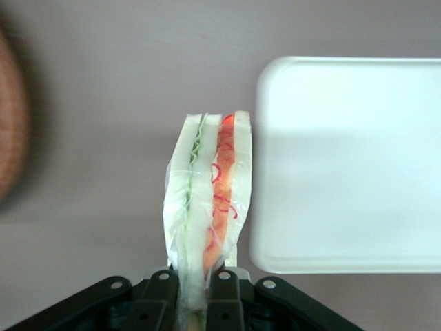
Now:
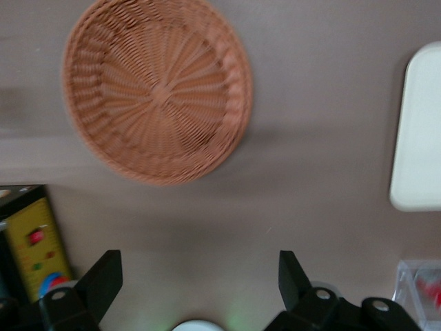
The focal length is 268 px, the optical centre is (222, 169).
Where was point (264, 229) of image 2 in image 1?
hidden
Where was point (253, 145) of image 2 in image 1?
[63, 182]
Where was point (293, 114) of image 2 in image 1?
[117, 140]
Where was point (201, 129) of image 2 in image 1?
out of view
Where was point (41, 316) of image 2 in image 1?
on the gripper
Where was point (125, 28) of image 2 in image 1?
out of view
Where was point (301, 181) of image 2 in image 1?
[138, 235]
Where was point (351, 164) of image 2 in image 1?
hidden
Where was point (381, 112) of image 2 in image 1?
hidden
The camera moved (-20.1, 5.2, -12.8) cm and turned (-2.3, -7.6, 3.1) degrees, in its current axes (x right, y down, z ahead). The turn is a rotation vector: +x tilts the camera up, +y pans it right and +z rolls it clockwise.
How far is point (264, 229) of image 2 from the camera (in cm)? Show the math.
Same point in image 1: hidden, so can't triangulate
Depth ≈ 52.7 cm
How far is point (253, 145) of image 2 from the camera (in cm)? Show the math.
Same point in image 1: (63, 182)
Lens distortion: small
Without the rotation = (63, 182) rotated by (2.3, 7.6, -3.1) degrees = (109, 178)
Parallax in x = 109 − 253 = -144 px
Pixels from centre = 109 − 222 = -113 px
Depth = (focal length × move right − pixels from centre × move ahead) / parallax = (268 × (-20.1) − (-113) × (-12.8)) / (-144) = (-5386.8 − 1446.4) / (-144) = -6833.2 / (-144) = 47.5 cm
